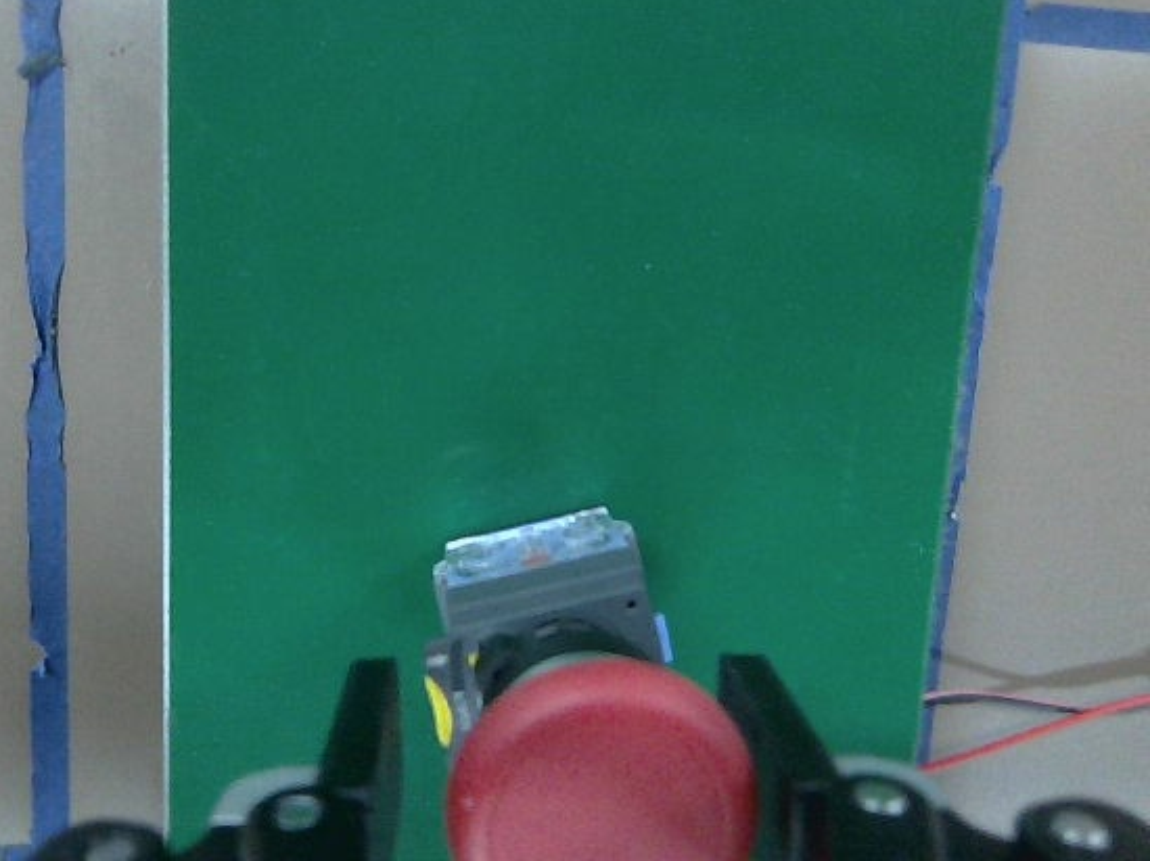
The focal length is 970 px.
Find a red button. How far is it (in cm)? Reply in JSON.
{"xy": [603, 757], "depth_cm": 12.3}
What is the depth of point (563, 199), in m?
0.176
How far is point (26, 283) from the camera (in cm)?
24.3
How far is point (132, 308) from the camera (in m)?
0.245
